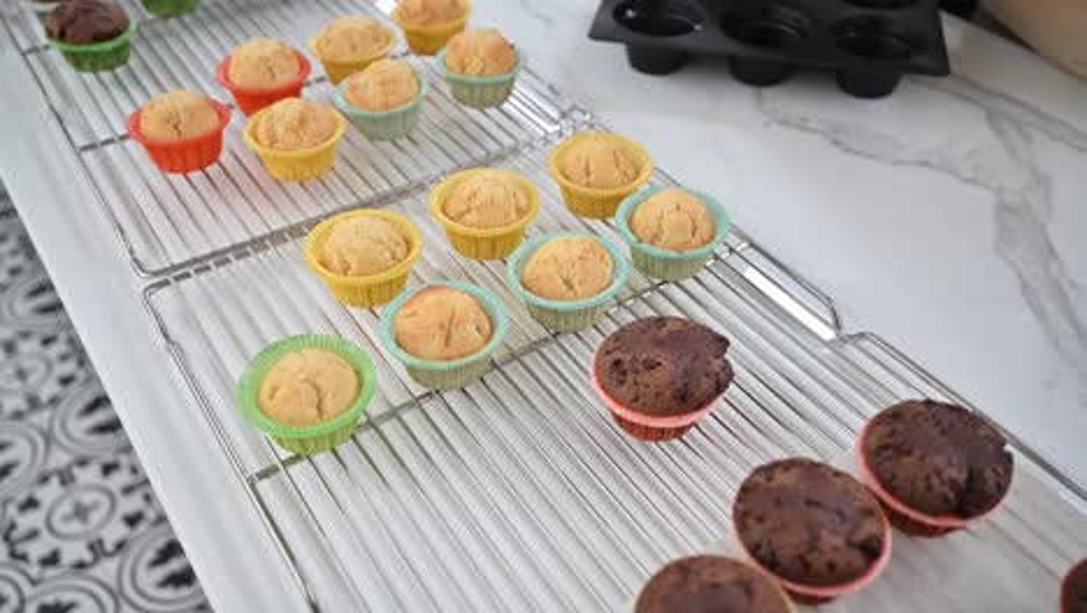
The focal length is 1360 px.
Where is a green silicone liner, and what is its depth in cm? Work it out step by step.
Position in the image: (291, 347)
Edge pixels: (238, 398), (375, 372)
Size in the image = sqrt((375 - 238)^2 + (398 - 372)^2) = 139 px
Physical size: about 6.8 cm
Depth = focal length * physical size / size in the image = 1360 * 6.8 / 139 = 66.5 cm
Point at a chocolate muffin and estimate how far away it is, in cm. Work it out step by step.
Position in the image: (809, 523)
Edge pixels: (737, 495), (881, 551)
Size in the image = sqrt((881 - 737)^2 + (551 - 495)^2) = 155 px
Physical size: about 6.8 cm
Depth = focal length * physical size / size in the image = 1360 * 6.8 / 155 = 59.7 cm
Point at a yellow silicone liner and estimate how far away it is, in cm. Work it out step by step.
Position in the image: (372, 282)
Edge pixels: (310, 268), (421, 254)
Size in the image = sqrt((421 - 310)^2 + (268 - 254)^2) = 112 px
Physical size: about 6.0 cm
Depth = focal length * physical size / size in the image = 1360 * 6.0 / 112 = 72.9 cm
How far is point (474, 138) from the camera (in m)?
0.886
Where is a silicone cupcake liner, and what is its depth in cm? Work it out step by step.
Position in the image: (909, 514)
Edge pixels: (858, 467), (955, 530)
Size in the image = sqrt((955 - 858)^2 + (530 - 467)^2) = 116 px
Physical size: about 5.3 cm
Depth = focal length * physical size / size in the image = 1360 * 5.3 / 116 = 62.1 cm
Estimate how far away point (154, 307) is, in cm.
72.6
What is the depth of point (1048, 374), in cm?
72.4
